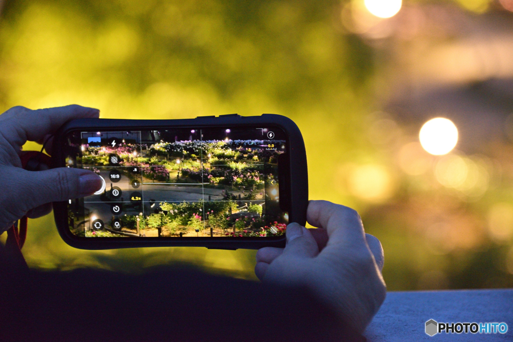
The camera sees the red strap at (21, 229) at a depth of 0.226 meters.
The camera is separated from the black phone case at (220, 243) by 0.217 meters.
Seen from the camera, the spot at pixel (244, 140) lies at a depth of 0.213 meters.
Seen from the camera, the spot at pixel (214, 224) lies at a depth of 0.218 meters.
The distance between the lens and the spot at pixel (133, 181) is 0.220 meters.
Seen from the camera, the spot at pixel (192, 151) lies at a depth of 0.217 meters.
